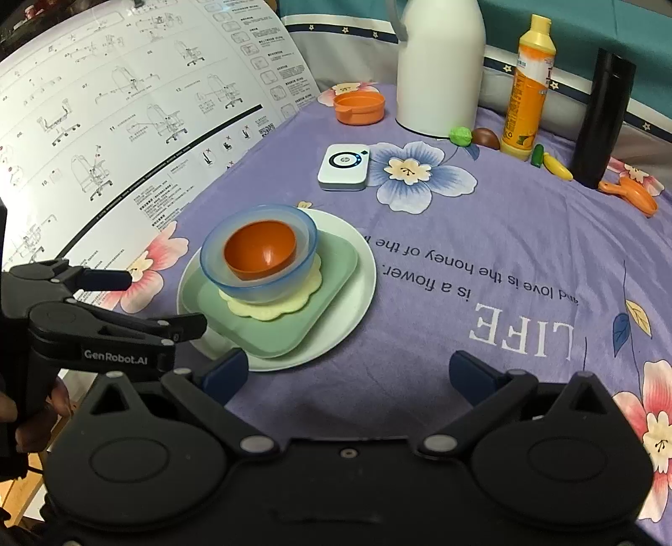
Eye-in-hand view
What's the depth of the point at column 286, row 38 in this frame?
57.9 centimetres

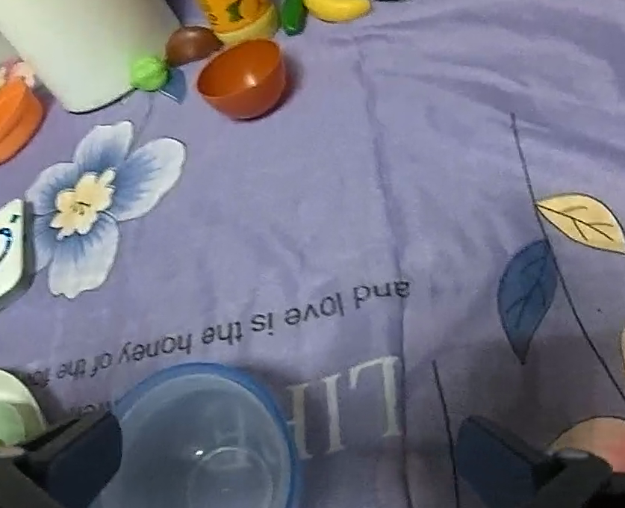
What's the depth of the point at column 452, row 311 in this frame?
25.8 centimetres

